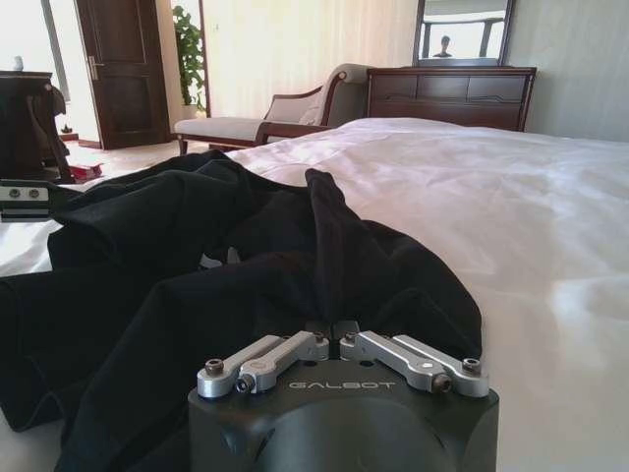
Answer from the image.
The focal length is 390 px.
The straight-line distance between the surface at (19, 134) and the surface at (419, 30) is 313.8 centimeters.
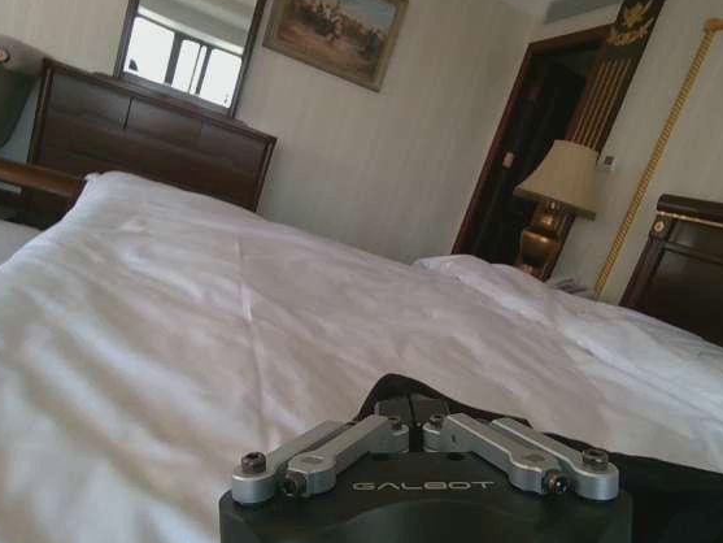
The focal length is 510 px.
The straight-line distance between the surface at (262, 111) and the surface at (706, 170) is 251.0 centimeters.
